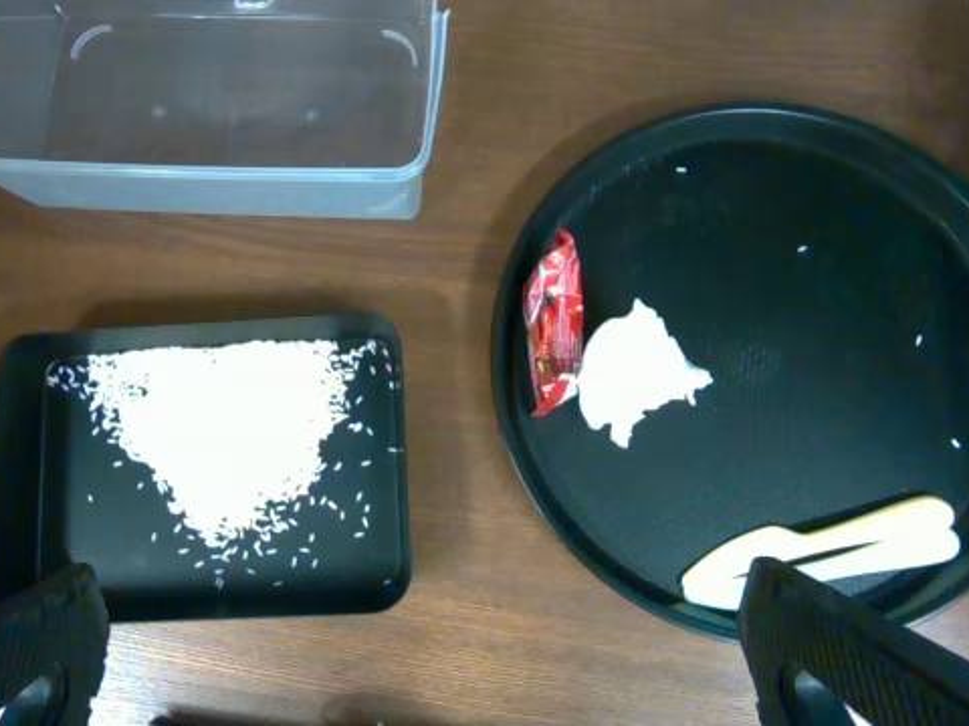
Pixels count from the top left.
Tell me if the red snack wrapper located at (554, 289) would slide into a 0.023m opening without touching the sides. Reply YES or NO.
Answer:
NO.
